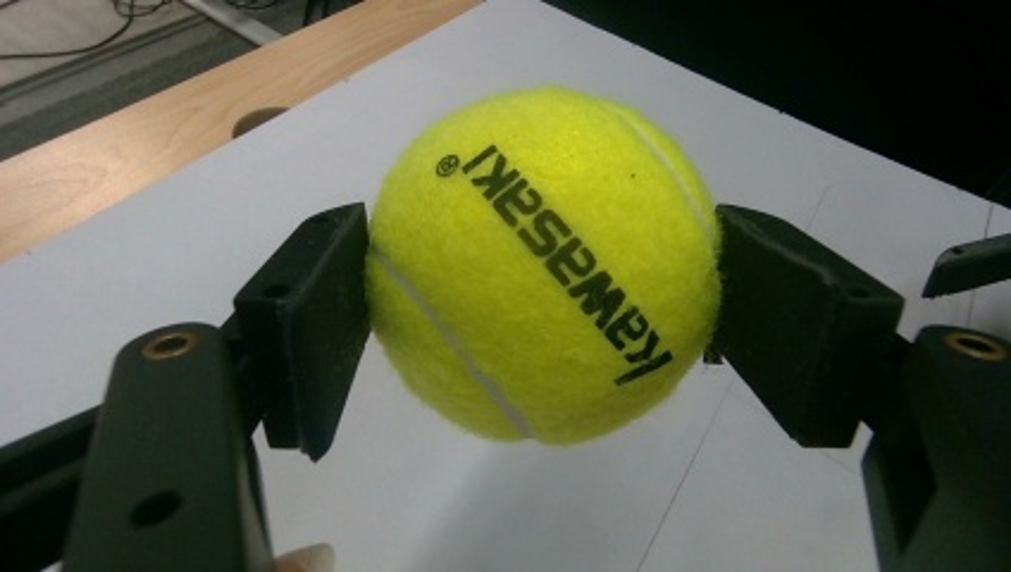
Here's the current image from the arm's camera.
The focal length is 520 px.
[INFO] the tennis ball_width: 6.7 cm
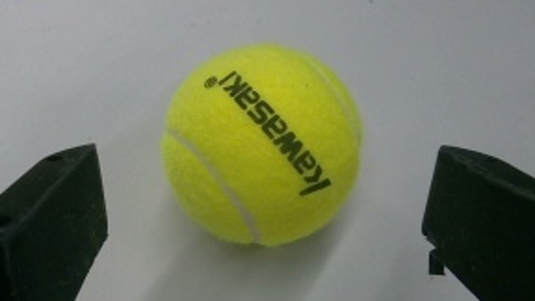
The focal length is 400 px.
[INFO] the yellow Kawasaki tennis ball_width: 5.9 cm
